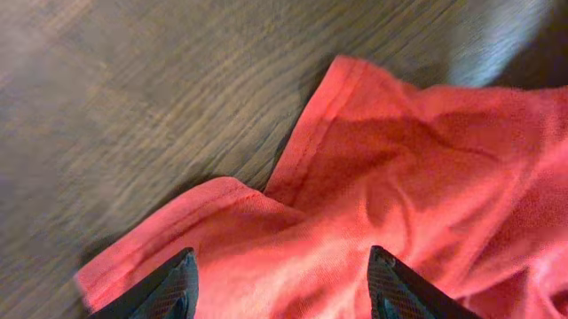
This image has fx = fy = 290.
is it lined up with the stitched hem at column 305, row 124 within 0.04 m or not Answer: Yep.
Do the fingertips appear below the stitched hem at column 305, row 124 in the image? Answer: Yep.
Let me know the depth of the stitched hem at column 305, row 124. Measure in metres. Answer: ~0.136 m.
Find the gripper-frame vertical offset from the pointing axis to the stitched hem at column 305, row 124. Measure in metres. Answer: 0.027 m up.
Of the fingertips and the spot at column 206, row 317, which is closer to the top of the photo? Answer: The fingertips.
